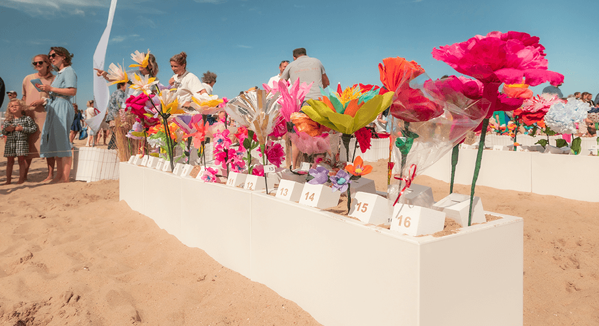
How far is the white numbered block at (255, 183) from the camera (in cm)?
205.9
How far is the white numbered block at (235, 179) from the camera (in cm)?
220.5
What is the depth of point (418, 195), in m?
1.496
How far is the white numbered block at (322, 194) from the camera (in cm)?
164.1
